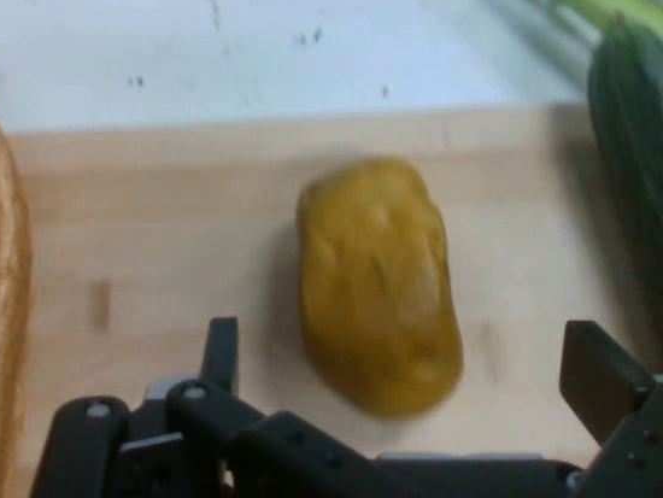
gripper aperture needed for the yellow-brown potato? Around 2.0 in across.
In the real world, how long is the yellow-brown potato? It comes to about 3.5 in.
